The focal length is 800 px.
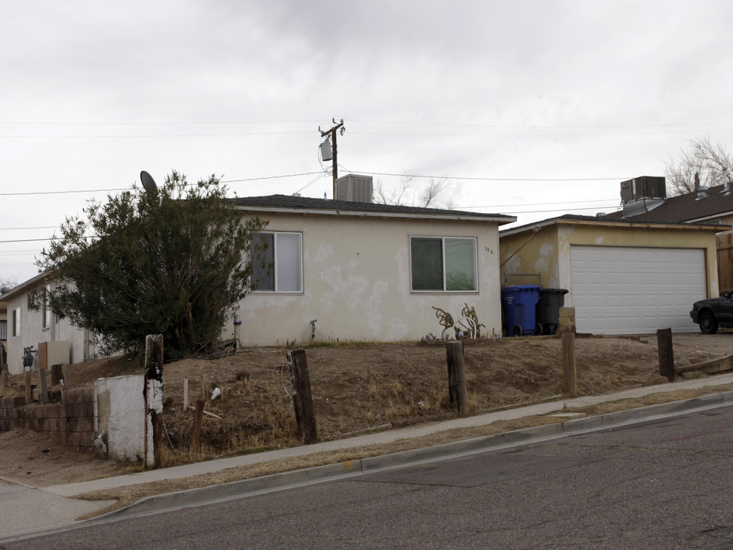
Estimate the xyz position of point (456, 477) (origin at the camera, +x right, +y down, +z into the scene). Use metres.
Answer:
(0.93, 2.10, 8.26)

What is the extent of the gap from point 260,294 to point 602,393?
7.49 metres

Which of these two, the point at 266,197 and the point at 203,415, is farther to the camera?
the point at 266,197

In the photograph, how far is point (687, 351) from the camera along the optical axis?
17164 mm

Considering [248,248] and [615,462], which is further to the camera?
[248,248]

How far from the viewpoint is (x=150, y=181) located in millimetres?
15941

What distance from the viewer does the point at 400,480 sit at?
8417mm

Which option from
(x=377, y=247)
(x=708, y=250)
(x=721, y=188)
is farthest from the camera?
(x=721, y=188)

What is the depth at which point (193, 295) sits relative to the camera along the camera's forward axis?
1465cm

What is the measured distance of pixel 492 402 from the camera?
548 inches

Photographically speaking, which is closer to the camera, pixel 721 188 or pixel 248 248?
pixel 248 248

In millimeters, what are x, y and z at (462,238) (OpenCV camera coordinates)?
(2371, -897, 19686)

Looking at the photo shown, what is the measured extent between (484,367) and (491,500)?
27.3 ft

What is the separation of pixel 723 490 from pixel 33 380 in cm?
1889

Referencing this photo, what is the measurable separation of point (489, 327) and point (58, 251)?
10.1 metres

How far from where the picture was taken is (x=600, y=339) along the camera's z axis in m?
18.2

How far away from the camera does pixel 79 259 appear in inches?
566

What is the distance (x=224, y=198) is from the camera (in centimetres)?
1572

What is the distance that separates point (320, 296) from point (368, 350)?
2.32 m

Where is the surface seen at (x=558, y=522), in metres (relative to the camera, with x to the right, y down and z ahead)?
(1.42, 1.83, 5.89)

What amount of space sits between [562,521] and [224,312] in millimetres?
10528

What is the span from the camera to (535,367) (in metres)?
15.4

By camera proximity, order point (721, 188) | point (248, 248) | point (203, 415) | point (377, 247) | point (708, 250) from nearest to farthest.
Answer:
1. point (203, 415)
2. point (248, 248)
3. point (377, 247)
4. point (708, 250)
5. point (721, 188)
